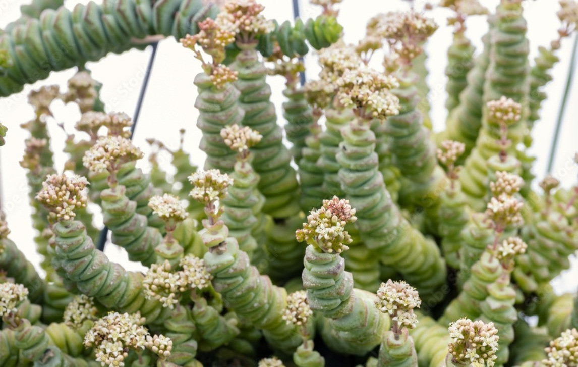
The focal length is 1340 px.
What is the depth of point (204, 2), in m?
0.481
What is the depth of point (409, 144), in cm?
47.9
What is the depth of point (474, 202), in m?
0.500
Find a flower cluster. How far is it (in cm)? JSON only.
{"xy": [368, 92], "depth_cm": 43.0}
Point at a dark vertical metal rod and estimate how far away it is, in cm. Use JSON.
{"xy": [133, 127], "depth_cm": 49.6}
